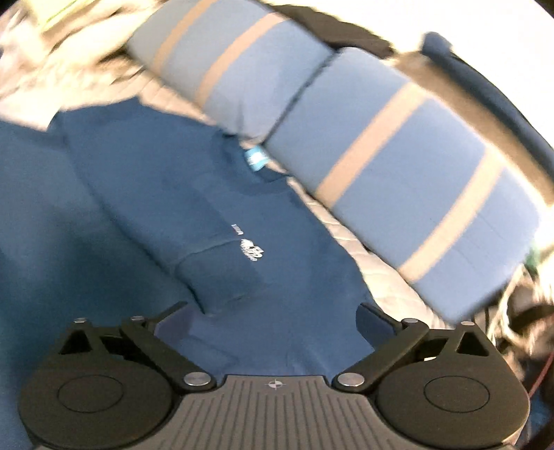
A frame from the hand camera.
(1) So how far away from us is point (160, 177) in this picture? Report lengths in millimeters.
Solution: 343
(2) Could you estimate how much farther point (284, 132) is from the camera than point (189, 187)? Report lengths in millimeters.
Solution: 167
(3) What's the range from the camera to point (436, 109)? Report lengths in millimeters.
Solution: 409
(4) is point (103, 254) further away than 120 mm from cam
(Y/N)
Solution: Y
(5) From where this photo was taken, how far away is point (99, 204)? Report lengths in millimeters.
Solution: 259
